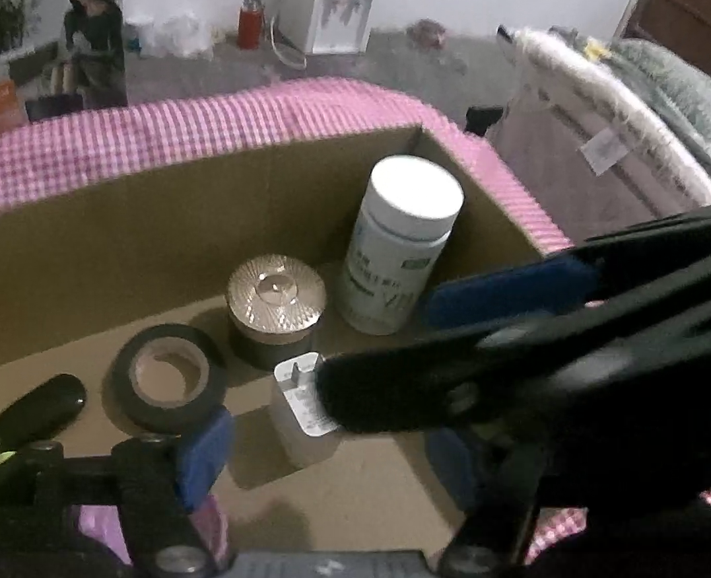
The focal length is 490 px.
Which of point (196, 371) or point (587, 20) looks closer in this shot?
point (196, 371)

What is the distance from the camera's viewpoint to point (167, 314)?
1.010 ft

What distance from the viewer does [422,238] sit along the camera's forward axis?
26.6 centimetres

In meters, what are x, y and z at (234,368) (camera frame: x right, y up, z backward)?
(-0.074, -0.049, -0.295)

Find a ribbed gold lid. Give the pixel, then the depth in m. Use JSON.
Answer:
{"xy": [275, 313], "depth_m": 0.276}

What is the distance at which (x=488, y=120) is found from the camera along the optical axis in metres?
0.833

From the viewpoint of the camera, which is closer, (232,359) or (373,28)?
(232,359)

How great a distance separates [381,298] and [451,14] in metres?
2.197

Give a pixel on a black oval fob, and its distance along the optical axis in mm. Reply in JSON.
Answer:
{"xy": [39, 412], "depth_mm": 233}

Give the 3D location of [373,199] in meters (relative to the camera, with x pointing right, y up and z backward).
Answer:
(0.010, 0.048, -0.264)

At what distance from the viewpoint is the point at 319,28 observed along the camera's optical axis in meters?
1.594

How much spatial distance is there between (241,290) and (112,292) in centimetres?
8.0

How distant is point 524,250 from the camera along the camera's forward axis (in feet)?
0.855

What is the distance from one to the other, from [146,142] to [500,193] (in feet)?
1.109

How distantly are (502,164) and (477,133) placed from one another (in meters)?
0.366

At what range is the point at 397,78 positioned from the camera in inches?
65.89

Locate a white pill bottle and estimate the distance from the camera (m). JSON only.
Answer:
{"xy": [406, 244], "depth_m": 0.269}

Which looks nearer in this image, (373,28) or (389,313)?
(389,313)

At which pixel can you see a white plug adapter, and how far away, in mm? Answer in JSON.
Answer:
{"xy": [300, 412], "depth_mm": 235}

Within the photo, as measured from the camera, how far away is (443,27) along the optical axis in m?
2.067

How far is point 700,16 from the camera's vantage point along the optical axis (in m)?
2.051
